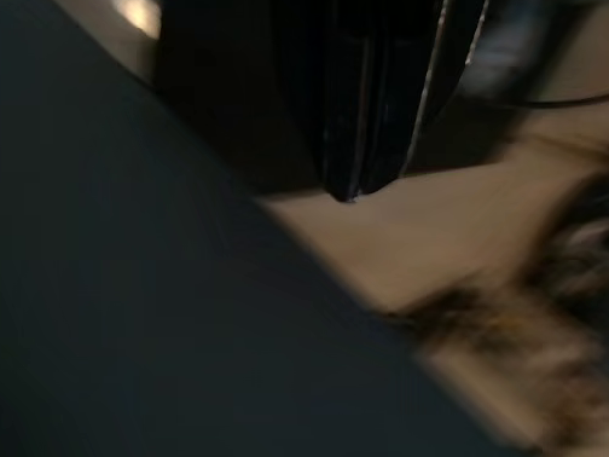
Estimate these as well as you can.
**Question:** Let me know the depth of the spot at pixel (387, 41). In meters, please.
**Answer:** 0.068

**Question:** which one closer to camera, the spot at pixel (401, 85) or the spot at pixel (320, 167)?
**Answer:** spot at pixel (401, 85)

**Question:** Please report the distance between the lens and the spot at pixel (440, 67). In meters, please.
**Answer:** 0.073

